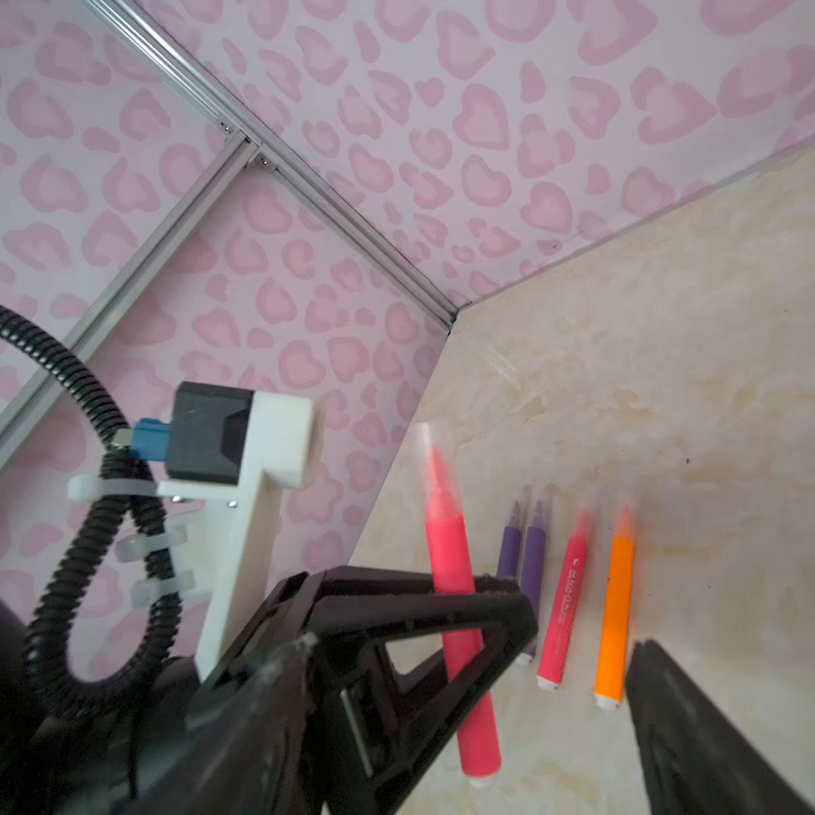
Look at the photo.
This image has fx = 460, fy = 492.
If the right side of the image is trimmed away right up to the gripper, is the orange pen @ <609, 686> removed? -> Yes
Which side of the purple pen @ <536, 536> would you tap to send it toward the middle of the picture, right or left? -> Right
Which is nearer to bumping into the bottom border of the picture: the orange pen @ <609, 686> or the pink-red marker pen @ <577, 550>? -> The orange pen
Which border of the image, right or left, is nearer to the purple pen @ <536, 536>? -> Right
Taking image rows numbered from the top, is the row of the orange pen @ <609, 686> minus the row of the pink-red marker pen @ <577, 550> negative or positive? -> Positive
